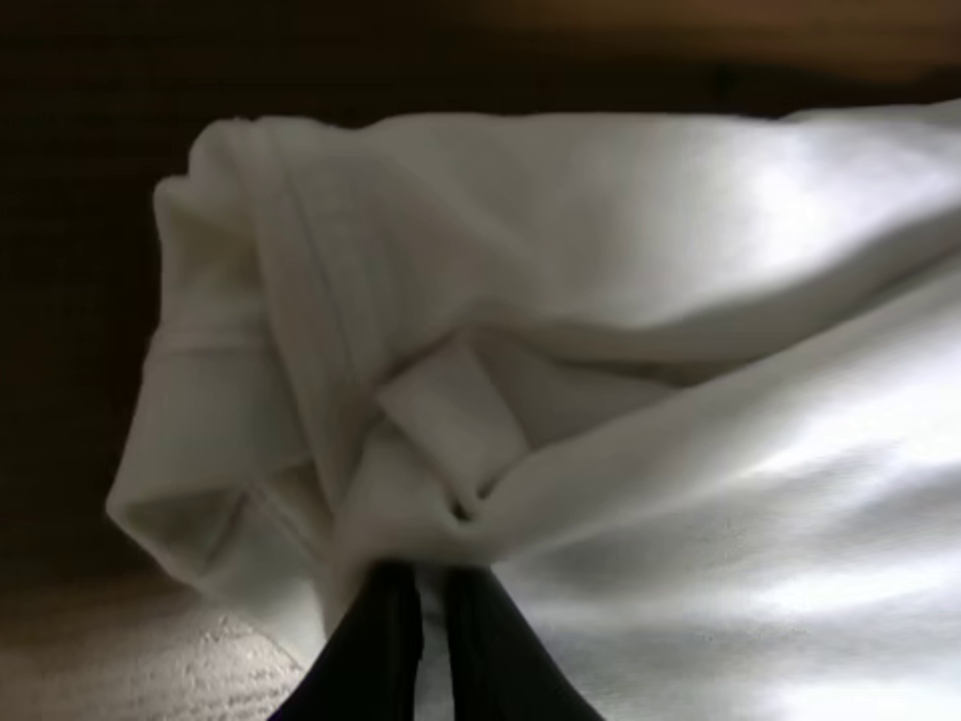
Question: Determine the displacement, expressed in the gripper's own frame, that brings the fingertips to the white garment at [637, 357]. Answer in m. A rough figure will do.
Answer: 0.03 right, 0.03 up and 0.02 forward

